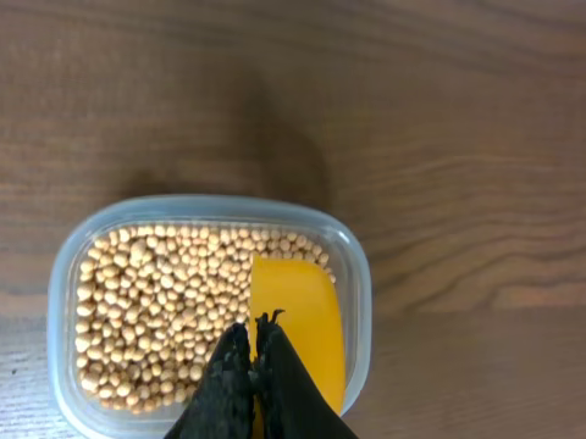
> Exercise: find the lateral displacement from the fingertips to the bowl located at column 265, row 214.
right: 13 millimetres
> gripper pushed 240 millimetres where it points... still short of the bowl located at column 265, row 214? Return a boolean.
false
